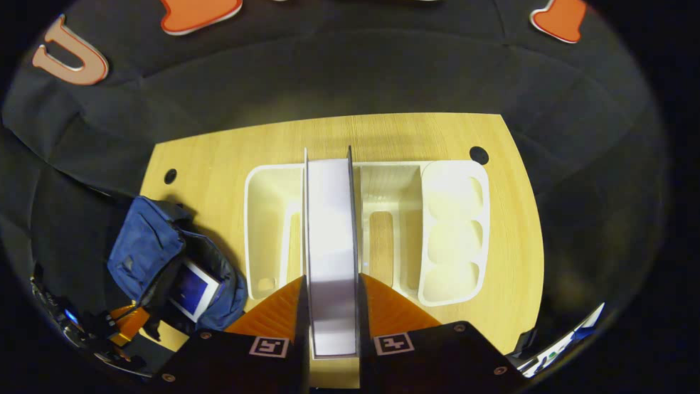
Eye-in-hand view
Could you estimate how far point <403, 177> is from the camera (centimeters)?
Point <403, 177> appears at a camera distance of 33.8 centimeters.
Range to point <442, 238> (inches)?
From where the picture was taken, point <442, 238> is about 11.7 inches away.
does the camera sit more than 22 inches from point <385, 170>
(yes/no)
no
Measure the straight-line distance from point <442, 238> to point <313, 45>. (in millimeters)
As the crow flies, point <442, 238> to point <313, 45> is 368 millimeters.
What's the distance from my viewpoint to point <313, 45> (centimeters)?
The distance between the lens and point <313, 45> is 26.8 centimeters.
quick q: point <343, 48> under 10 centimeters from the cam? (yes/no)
no
